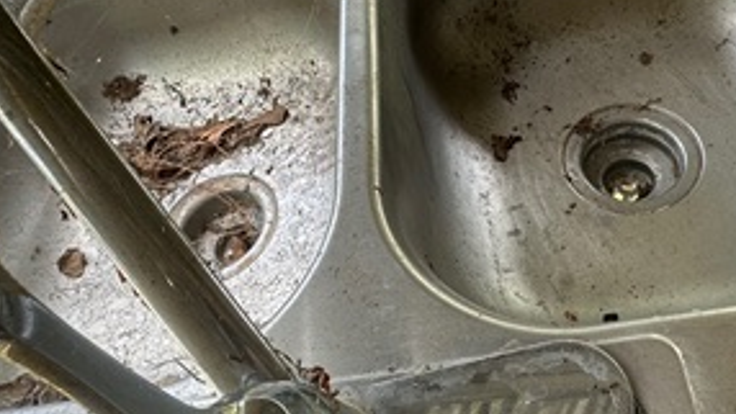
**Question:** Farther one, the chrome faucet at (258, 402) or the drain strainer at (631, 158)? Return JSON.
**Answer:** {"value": "drain strainer"}

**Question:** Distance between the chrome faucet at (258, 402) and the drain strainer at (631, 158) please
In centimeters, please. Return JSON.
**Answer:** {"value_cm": 46.2}

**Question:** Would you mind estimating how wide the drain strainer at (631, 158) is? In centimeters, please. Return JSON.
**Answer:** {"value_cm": 11.4}

